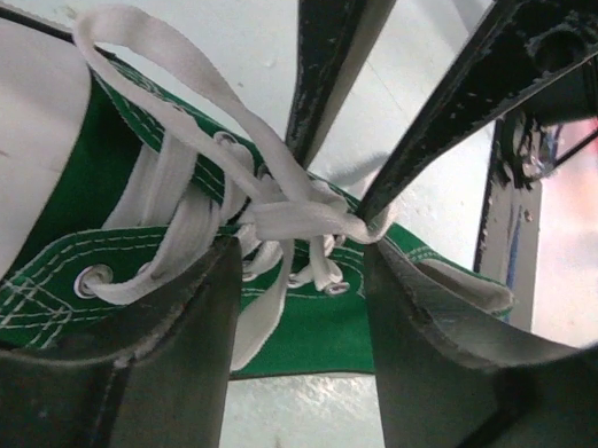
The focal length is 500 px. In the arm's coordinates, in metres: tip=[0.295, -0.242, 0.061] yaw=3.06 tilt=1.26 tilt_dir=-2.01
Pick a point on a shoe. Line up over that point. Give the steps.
Shoe: at (30, 185)
Going straight down, the gripper lands at: (276, 246)
Gap right in the picture ~ -0.070 m
Gap up in the picture ~ 0.009 m
Picture right, in the arm's axes = (cos(yaw), sin(yaw)) = (cos(3.06), sin(3.06)) = (-0.997, 0.082)
Picture up, in the arm's axes = (-sin(yaw), cos(yaw)) = (-0.082, -0.997)
Move = gap right * picture right + gap up * picture up = -0.070 * (-0.997, 0.082) + 0.009 * (-0.082, -0.997) = (0.069, -0.015) m
Target = tip + move = (0.295, -0.242) + (0.069, -0.015) = (0.364, -0.257) m
Length of the move = sqrt(0.069**2 + (-0.015)**2) = 0.071 m
Lined up before the move (within 0.02 m)? 0.071 >= 0.02, so no
